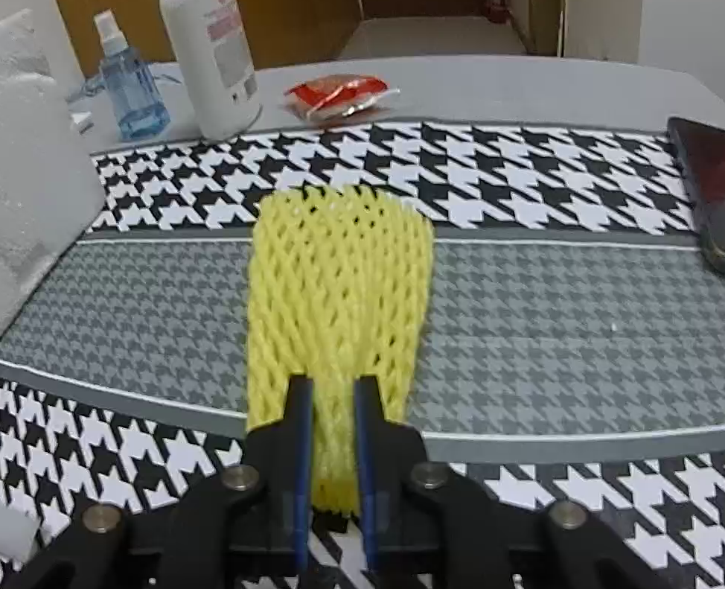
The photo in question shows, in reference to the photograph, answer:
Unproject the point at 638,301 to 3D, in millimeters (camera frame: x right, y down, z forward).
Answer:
(126, 5, 181)

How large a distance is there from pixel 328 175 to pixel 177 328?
13.5 centimetres

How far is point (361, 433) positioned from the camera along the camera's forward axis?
9.5 cm

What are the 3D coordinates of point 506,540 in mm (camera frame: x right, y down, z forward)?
(25, 42, 67)

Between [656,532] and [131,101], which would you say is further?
[131,101]

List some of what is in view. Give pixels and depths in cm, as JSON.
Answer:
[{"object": "houndstooth cloth", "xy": [592, 338], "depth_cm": 17.3}]

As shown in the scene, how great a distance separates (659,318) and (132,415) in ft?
0.768

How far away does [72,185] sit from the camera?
25.8 cm

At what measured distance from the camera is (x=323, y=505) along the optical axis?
0.125m

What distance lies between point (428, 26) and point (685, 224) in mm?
3414

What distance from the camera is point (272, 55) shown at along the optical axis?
170.6 centimetres

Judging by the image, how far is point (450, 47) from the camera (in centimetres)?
259.5

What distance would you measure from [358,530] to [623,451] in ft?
0.317

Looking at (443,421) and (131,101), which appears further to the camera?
(131,101)

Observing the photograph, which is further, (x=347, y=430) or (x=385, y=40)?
(x=385, y=40)

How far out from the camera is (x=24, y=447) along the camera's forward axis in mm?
162

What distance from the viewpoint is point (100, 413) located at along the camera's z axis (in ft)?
0.571

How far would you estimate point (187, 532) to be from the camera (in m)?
0.062
